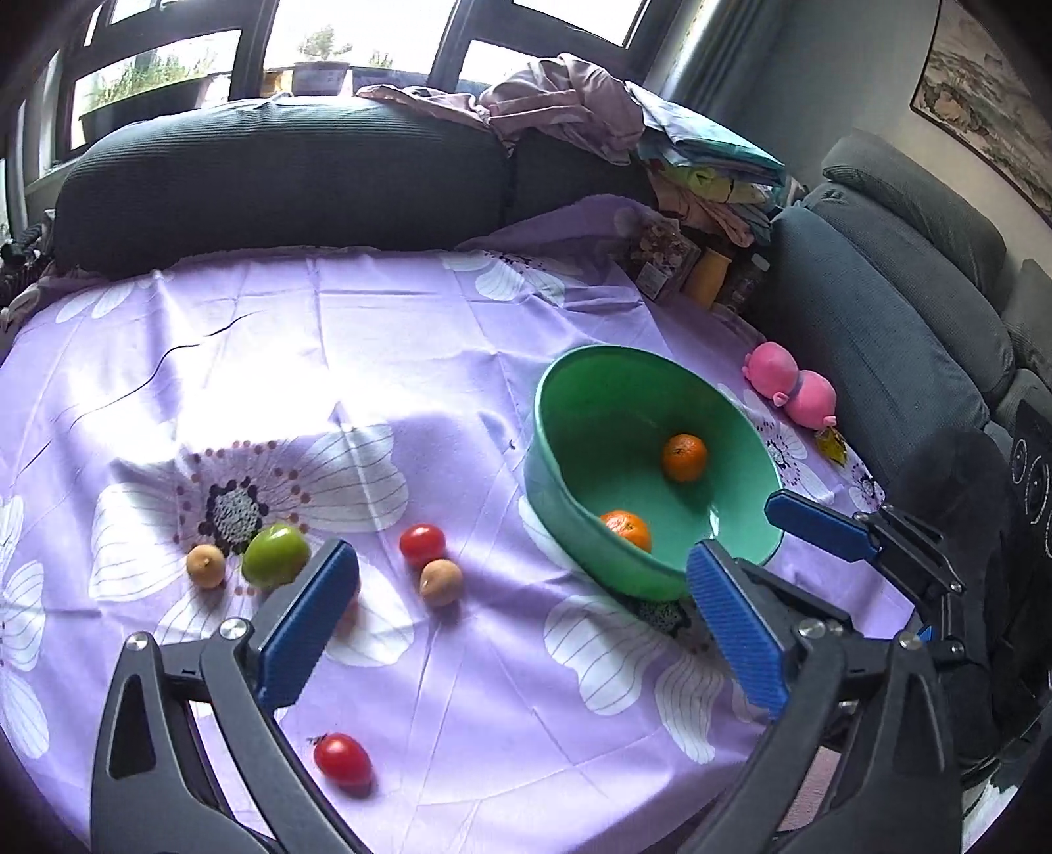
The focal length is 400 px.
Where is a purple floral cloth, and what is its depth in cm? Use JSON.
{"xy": [396, 314], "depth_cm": 38.7}
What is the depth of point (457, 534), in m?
0.243
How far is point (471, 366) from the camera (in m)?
0.359
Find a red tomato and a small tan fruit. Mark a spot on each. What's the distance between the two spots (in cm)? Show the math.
Red tomato: at (421, 543), depth: about 22.2 cm
Small tan fruit: at (206, 564), depth: about 16.4 cm
Gap in the image plane: about 11.9 cm
Depth gap = 22.2 - 16.4 = 5.8 cm
Distance = sqrt(gap in the image plane^2 + depth gap^2) = sqrt(11.9^2 + 5.8^2) = 13.2 cm
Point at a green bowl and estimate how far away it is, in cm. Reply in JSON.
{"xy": [559, 420], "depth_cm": 33.1}
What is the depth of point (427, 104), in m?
0.437
